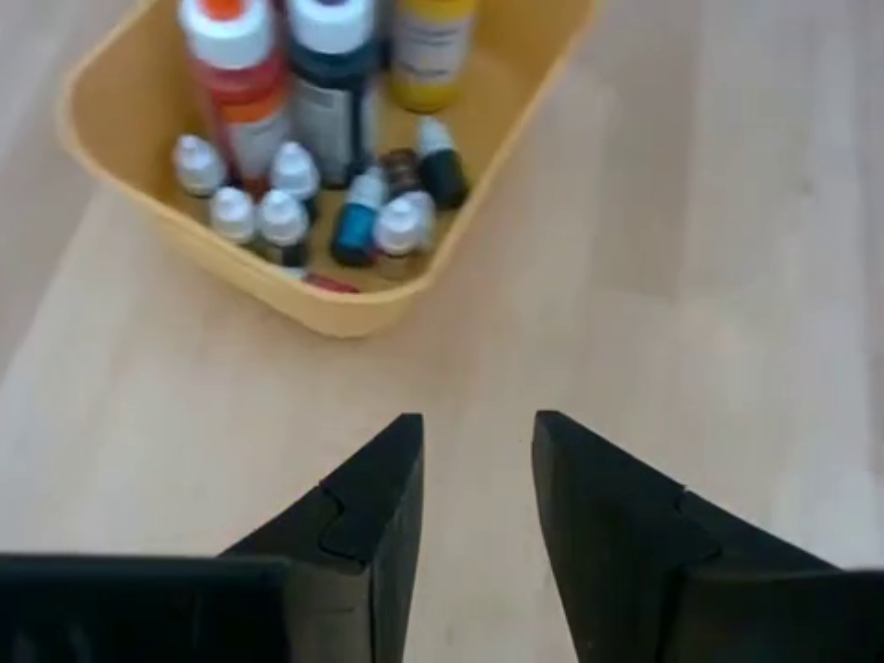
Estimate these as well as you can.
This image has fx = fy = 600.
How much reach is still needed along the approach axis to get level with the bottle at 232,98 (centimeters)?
13.4 centimeters
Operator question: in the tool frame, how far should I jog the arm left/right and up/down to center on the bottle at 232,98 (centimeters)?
left by 7.4 centimeters / up by 6.3 centimeters
